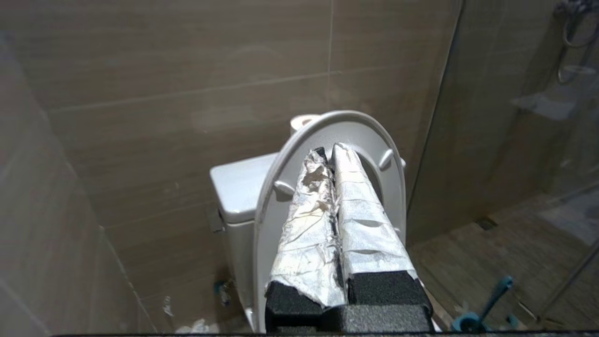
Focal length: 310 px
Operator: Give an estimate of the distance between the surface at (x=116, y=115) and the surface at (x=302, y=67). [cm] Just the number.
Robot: 43.2
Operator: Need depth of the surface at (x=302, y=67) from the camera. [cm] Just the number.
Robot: 74.3
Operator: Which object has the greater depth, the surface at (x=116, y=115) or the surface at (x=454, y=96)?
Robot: surface at (x=454, y=96)
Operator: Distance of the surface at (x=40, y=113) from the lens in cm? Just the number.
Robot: 57.5
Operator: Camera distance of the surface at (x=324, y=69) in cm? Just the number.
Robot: 76.8
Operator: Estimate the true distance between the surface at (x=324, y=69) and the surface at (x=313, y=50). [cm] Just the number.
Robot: 5.8
